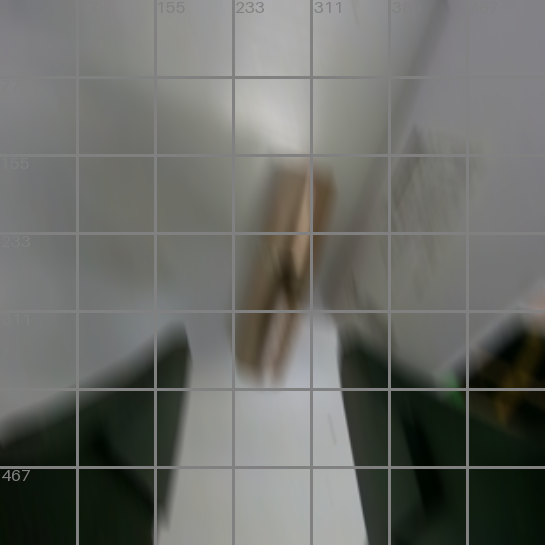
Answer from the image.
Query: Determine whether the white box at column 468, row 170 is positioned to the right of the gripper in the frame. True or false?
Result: True
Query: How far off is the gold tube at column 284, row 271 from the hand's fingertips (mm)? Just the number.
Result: 28
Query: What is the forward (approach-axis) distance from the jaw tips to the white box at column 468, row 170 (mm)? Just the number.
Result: 17
